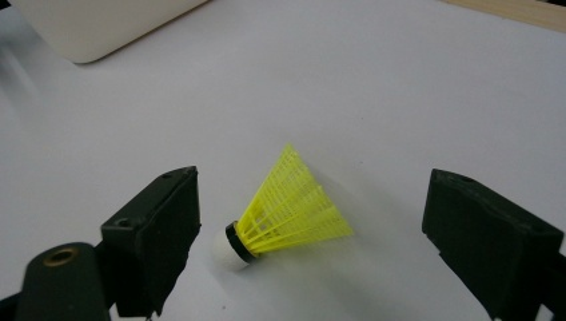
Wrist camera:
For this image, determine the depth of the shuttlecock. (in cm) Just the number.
15.5
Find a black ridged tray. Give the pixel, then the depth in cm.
Can't see any black ridged tray
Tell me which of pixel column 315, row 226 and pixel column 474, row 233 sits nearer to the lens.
pixel column 474, row 233
